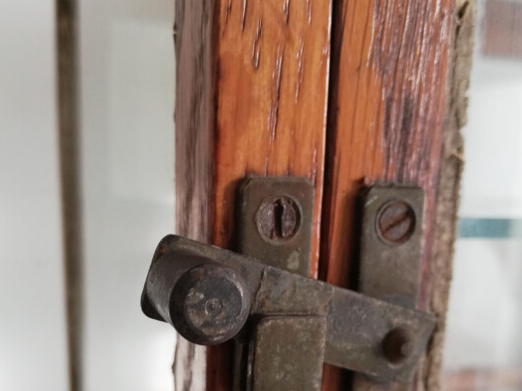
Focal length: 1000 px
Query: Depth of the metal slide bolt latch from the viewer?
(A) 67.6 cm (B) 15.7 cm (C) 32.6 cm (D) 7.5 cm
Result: (B) 15.7 cm
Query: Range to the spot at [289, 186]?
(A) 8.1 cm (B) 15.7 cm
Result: (B) 15.7 cm
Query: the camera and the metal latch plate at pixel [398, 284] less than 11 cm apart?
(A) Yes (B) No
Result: (B) No
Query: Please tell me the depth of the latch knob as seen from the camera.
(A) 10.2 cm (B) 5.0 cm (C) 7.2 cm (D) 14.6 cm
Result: (D) 14.6 cm
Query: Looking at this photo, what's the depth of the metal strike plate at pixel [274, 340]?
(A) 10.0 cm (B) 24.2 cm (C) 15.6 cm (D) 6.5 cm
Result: (C) 15.6 cm
